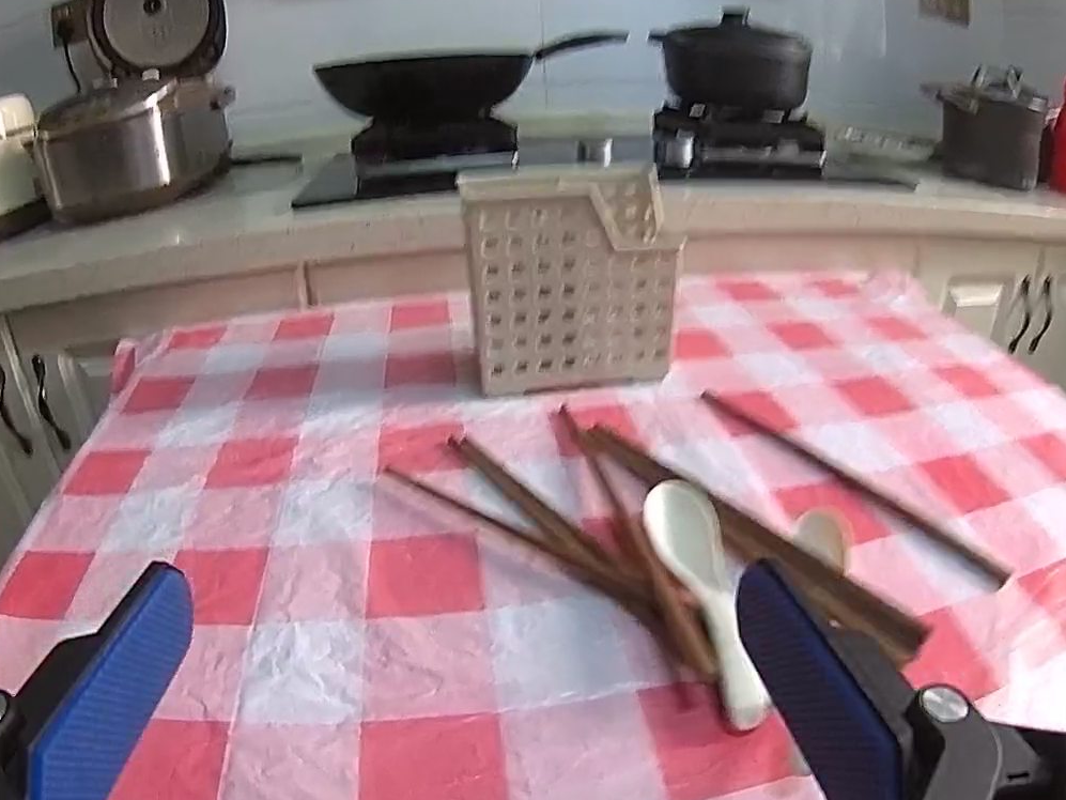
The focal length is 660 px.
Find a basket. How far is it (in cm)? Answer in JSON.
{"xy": [572, 256], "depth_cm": 42.5}
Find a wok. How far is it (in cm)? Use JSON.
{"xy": [400, 87], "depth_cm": 76.0}
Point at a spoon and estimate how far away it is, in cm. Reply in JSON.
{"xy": [679, 517], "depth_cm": 31.8}
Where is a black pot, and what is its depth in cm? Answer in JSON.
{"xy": [732, 62], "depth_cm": 76.7}
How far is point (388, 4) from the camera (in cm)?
102.8
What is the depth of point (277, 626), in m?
0.29
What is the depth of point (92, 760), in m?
0.07
